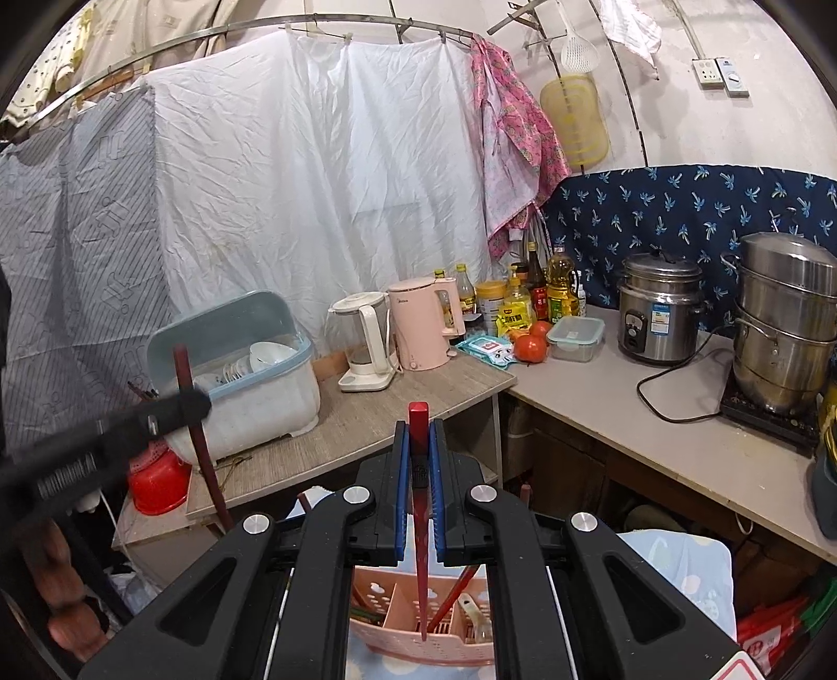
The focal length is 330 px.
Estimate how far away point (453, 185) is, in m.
1.001
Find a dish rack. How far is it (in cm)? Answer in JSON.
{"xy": [391, 593], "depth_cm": 28.9}
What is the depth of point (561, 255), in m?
0.915
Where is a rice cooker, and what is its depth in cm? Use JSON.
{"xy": [660, 296], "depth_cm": 61.5}
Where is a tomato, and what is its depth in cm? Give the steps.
Location: (530, 348)
Opposite edges: (513, 348), (547, 348)
Size in pixels = 547 - 513 = 34 px
True size: about 9.4 cm
Depth = focal length * true size / size in pixels = 330 * 9.4 / 34 = 91.2 cm
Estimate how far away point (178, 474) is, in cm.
60.9
